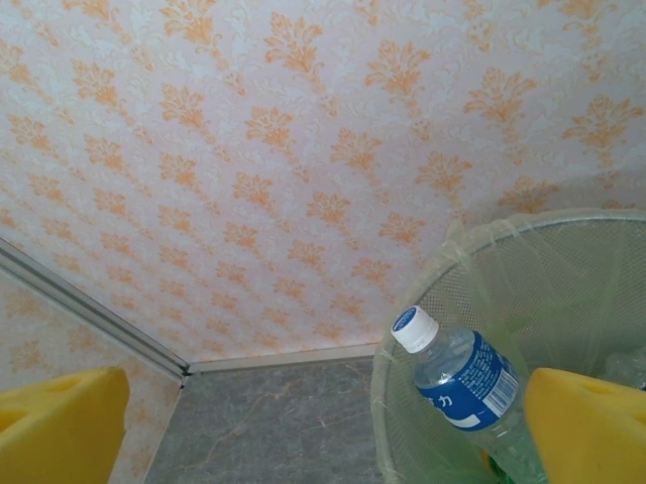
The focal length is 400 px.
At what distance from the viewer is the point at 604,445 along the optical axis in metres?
0.069

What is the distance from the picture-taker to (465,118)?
0.367m

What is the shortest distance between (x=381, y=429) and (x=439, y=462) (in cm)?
8.4

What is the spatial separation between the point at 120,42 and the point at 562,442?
0.445 m

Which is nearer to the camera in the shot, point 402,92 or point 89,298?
point 402,92

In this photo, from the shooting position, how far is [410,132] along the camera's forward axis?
0.388 m

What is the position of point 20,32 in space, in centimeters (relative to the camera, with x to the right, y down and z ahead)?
(-30.0, -20.2, 38.4)

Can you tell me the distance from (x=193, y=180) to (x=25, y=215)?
32.5 centimetres

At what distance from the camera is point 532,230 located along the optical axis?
0.312 metres

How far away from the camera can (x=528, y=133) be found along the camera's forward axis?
0.366m

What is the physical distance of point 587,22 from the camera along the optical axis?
0.293 meters

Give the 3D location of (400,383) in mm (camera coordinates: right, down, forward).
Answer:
(56, 111, 300)

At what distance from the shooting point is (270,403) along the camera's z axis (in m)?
0.696

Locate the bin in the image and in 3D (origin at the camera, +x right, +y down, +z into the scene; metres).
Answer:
[474,237], at (0.122, -0.001, 0.325)

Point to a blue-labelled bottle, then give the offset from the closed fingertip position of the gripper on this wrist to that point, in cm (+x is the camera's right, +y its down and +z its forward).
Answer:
(459, 378), offset (9.3, 6.3, 18.2)

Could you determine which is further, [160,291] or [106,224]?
[160,291]

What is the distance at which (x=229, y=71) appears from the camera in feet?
1.229

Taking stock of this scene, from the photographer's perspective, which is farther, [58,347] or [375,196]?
[58,347]

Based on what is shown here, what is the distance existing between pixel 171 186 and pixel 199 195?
0.124 feet
